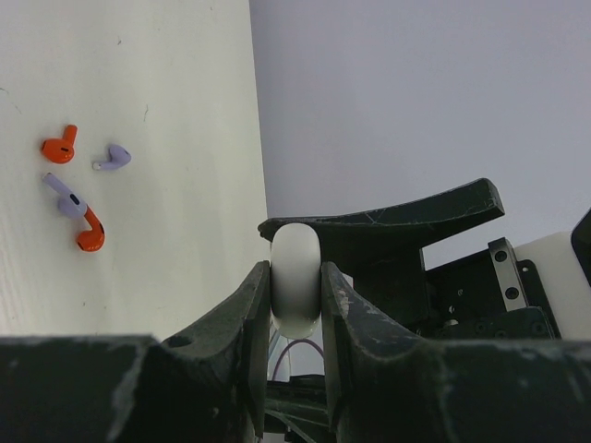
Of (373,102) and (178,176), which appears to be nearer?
(178,176)

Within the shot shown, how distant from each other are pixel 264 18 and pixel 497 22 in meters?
0.42

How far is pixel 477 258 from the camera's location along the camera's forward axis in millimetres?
190

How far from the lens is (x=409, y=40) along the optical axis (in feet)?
2.14

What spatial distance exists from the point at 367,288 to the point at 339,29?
607 mm

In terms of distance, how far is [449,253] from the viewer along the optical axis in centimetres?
69.6

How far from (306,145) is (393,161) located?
0.18 meters

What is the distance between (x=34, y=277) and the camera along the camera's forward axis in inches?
8.09

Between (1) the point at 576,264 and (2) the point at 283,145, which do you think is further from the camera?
(2) the point at 283,145

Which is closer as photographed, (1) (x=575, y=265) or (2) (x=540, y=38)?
(1) (x=575, y=265)

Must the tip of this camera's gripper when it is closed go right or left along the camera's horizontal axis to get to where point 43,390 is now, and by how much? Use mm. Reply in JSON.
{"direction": "left", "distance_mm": 20}

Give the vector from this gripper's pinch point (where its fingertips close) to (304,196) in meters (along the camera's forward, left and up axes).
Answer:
(0.598, -0.009, 0.070)

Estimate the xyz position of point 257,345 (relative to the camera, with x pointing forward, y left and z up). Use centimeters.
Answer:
(6.8, 0.8, -2.4)

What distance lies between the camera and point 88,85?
0.823 ft

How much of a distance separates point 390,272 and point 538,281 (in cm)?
7.3

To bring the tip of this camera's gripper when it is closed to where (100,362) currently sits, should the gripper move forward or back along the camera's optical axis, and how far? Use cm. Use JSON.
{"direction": "back", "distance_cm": 11.6}

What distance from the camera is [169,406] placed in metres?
0.03

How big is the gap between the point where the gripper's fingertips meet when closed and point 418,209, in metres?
0.08

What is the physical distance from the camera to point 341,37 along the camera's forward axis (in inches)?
26.52

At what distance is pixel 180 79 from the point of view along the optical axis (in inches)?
15.04

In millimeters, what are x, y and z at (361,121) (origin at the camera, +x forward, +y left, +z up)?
(697, -117, 192)

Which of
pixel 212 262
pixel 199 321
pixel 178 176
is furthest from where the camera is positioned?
pixel 212 262

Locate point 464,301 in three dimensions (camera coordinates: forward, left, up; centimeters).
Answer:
(18.7, -8.5, -4.2)

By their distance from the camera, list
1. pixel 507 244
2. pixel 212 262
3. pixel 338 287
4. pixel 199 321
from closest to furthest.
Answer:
pixel 199 321 → pixel 338 287 → pixel 507 244 → pixel 212 262

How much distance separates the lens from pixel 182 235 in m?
0.38

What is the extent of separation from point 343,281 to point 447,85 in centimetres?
65.6

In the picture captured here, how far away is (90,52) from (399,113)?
0.55 m
